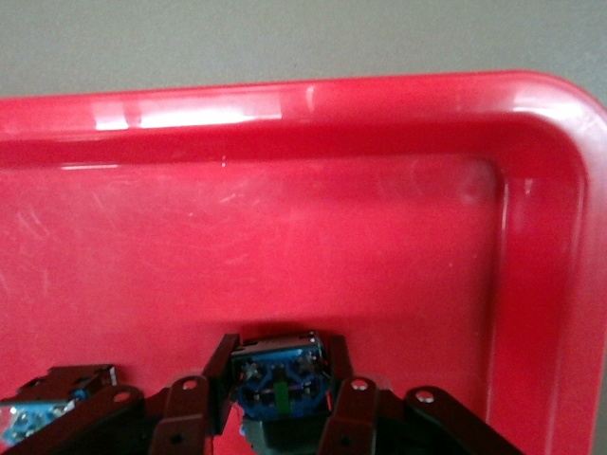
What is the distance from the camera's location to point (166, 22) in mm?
139

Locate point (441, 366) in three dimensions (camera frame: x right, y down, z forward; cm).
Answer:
(5.8, 5.8, 15.7)

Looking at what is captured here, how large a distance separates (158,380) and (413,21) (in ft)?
0.61

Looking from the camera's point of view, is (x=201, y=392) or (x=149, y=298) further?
(x=149, y=298)

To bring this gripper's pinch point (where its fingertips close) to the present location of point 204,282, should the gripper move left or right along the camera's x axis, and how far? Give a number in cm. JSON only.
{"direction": "left", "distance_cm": 3.4}

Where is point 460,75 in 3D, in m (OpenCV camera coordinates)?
(0.045, -0.045, 0.106)

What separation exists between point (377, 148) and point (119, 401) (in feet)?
0.38

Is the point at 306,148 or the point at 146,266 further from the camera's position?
the point at 146,266

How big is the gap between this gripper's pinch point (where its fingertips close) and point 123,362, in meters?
0.08

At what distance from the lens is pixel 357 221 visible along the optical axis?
14.8 cm

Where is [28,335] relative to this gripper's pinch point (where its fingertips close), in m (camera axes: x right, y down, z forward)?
(-0.123, -0.013, 0.011)

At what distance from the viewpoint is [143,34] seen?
5.54 inches

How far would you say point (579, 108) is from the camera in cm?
10.4

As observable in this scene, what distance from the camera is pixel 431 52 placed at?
133 mm

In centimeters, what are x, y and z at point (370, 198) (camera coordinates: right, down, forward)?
(2.5, -1.3, 14.5)

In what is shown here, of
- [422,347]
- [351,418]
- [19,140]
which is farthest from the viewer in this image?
[422,347]

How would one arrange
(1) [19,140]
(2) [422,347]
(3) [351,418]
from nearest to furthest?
(3) [351,418]
(1) [19,140]
(2) [422,347]

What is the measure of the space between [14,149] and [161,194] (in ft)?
0.18

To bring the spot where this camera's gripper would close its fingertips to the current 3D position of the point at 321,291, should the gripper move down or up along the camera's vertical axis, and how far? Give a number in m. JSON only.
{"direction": "up", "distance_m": 0.037}

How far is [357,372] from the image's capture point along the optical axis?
0.16 m

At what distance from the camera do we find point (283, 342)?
14.6 centimetres

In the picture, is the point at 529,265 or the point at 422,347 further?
the point at 422,347

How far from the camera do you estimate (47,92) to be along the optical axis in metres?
0.15

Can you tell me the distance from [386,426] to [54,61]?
0.593 ft

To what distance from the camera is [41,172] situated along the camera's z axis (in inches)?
6.15

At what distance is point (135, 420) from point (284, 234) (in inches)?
3.21

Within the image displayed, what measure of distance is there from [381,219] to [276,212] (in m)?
0.04
